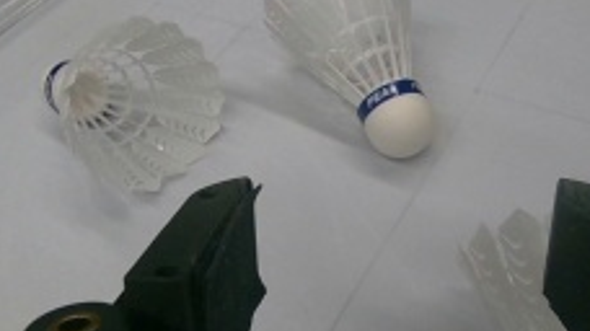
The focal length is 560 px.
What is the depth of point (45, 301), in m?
0.20
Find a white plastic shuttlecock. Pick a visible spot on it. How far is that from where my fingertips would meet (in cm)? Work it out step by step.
Where the fingertips would meet: pixel (403, 239), depth ≈ 11.2 cm
White plastic shuttlecock: pixel (135, 94), depth ≈ 23.5 cm
Forward = object depth - fingertip depth = 23.5 - 11.2 = 12.3 cm
Right of the fingertips ≈ -10.2 cm
Down from the fingertips ≈ -5.3 cm
Total distance = √(forward² + right² + down²) = √(12.3² + (-10.2)² + (-5.3)²) = 16.8 cm
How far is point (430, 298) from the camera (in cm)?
18.0
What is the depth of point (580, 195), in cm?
9.5
